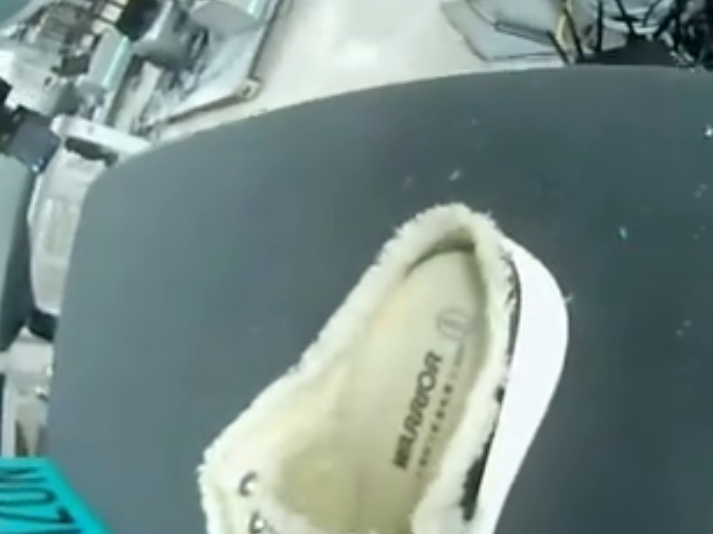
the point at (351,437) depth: 7.7 in
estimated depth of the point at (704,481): 5.3 in
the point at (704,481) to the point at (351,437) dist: 5.7 in
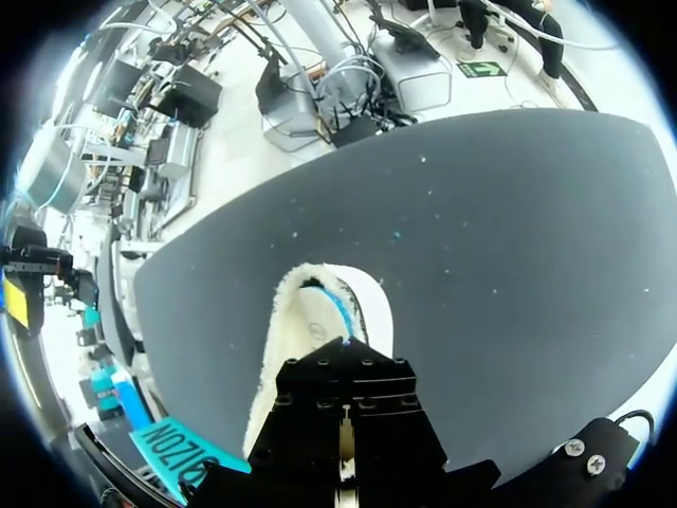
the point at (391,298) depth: 6.4 in
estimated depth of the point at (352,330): 5.0 in
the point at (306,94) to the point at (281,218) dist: 32.8 in
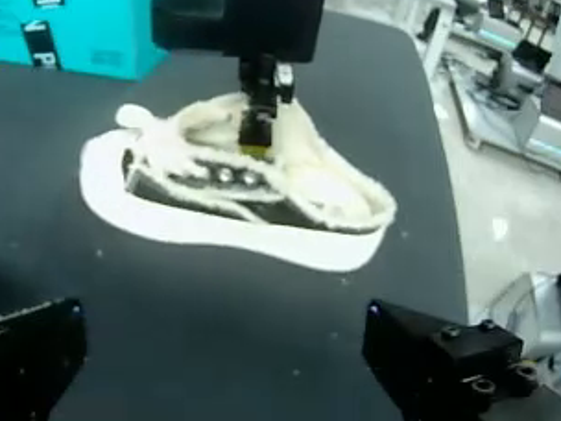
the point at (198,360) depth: 10.0 in
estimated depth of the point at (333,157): 12.4 in
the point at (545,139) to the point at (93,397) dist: 83.2 in
